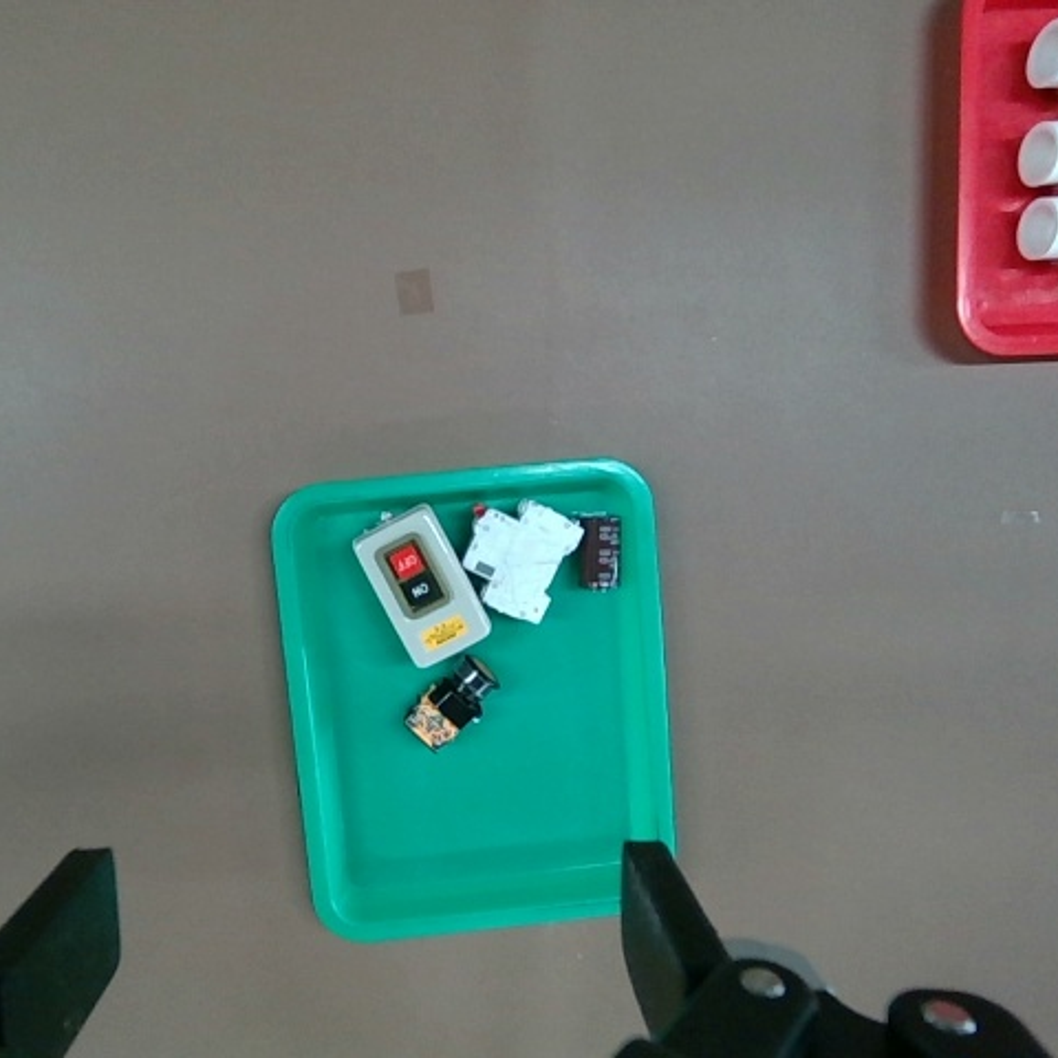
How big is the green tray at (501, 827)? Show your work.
Physical size ≈ 33.0 cm
Edges: (458, 473), (500, 925)
Apparent size = √((500 - 458)² + (925 - 473)²) = 454 px
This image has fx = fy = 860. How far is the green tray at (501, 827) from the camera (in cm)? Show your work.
Depth = focal length × physical size / apparent size = 860 × 33.0 / 454 = 62.5 cm
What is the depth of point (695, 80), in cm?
58.1
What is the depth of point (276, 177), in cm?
57.8
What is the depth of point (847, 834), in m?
0.647
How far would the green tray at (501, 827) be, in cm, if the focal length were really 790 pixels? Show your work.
Depth = focal length × physical size / apparent size = 790 × 33.0 / 454 = 57.4 cm
